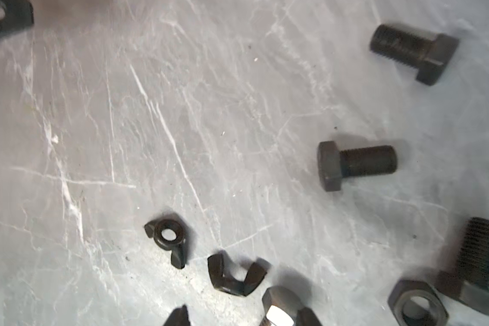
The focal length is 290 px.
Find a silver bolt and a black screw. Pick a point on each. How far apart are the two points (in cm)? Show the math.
Silver bolt: at (281, 302), depth ≈ 16.5 cm
Black screw: at (427, 54), depth ≈ 14.7 cm
Gap in the image plane ≈ 14.5 cm
Depth gap = 16.5 − 14.7 = 1.8 cm
Total distance = √(gap in the image plane² + depth gap²) = √(14.5² + 1.8²) = 14.6 cm
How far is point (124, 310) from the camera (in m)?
0.215
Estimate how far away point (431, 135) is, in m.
0.164
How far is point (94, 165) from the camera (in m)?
0.234
